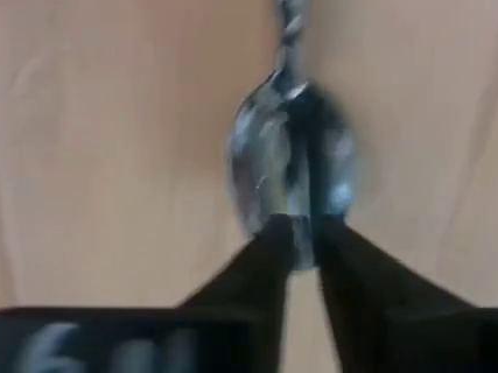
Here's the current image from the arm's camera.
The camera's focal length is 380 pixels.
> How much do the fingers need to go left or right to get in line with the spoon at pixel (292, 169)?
3 mm left
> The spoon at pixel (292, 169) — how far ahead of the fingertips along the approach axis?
Around 18 mm
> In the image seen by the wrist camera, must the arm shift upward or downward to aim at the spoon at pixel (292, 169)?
Up
